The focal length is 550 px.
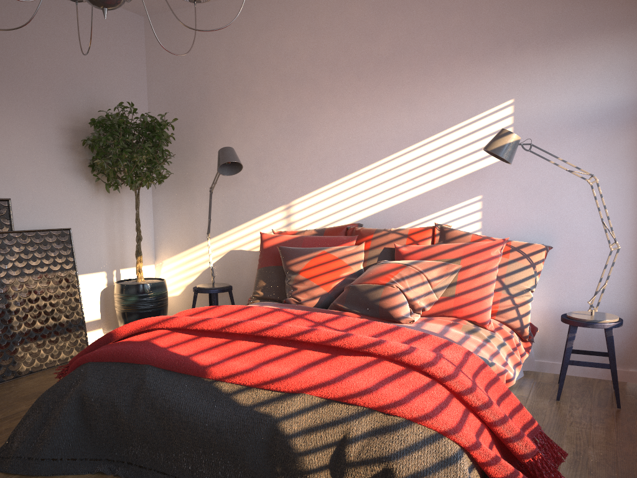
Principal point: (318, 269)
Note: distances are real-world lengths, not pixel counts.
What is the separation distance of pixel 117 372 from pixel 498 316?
2.21 meters

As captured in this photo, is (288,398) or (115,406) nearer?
(288,398)

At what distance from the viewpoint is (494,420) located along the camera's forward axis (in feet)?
6.58

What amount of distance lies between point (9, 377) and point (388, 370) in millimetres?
2901

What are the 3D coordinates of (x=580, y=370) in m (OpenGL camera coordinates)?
(1.76, -0.68, -3.71)

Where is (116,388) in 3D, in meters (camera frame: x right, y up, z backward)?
(-0.89, -0.53, -2.44)

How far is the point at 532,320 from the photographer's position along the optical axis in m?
3.82

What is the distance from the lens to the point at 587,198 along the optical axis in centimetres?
359

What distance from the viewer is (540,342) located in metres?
3.81

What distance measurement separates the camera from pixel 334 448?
6.48 ft

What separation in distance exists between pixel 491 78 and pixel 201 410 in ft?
9.67

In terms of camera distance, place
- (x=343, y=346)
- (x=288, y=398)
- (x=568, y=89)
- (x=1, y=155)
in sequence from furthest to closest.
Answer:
(x=1, y=155)
(x=568, y=89)
(x=343, y=346)
(x=288, y=398)

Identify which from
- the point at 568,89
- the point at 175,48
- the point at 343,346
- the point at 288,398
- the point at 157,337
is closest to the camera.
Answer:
the point at 288,398

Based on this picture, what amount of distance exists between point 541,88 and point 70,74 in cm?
357

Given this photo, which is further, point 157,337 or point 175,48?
point 175,48

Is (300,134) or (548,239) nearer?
(548,239)

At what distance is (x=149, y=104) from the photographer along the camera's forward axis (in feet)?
17.0

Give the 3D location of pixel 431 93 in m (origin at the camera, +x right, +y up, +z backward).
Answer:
(0.81, 1.27, -3.97)

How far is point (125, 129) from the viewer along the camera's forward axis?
4.38 meters

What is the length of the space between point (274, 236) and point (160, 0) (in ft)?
7.76

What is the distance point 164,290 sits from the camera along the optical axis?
4670 millimetres

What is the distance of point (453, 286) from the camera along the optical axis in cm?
327

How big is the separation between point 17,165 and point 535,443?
12.7ft
